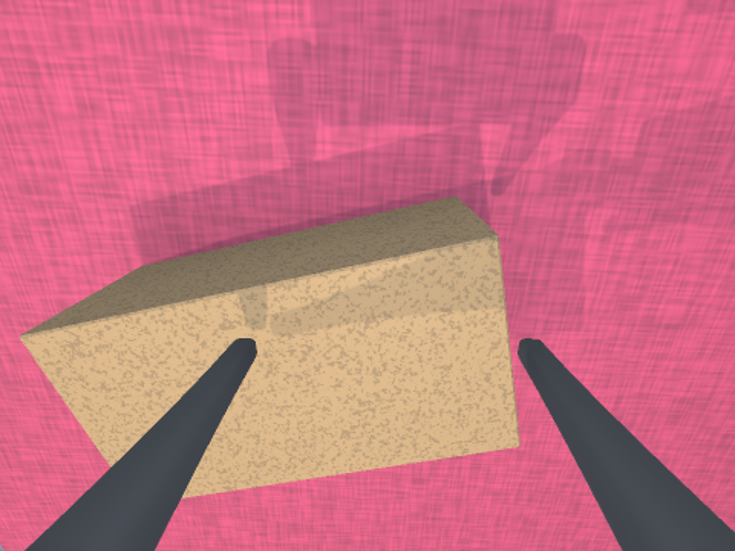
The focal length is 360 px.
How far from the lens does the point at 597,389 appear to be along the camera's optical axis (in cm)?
20.3

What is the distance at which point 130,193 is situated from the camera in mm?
172

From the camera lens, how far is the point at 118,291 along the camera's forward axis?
147mm

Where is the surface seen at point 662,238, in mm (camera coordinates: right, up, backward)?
(143, 18, -168)

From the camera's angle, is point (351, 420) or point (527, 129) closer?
point (351, 420)

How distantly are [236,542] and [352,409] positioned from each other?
0.22 metres

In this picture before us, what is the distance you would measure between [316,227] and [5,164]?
0.14 meters

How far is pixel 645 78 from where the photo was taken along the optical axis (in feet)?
0.47

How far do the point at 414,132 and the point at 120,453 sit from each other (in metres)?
0.18

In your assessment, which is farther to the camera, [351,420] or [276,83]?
[276,83]

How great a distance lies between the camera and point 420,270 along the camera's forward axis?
0.11m

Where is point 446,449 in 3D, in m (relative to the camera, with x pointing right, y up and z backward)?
(0.030, -0.066, -0.135)

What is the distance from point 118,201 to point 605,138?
0.22m

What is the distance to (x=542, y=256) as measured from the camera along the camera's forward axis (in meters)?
0.17

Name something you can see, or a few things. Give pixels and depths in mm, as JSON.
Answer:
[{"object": "box", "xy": [333, 343], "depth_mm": 119}]

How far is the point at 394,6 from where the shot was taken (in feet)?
0.46

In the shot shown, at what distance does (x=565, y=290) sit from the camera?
18.1 centimetres
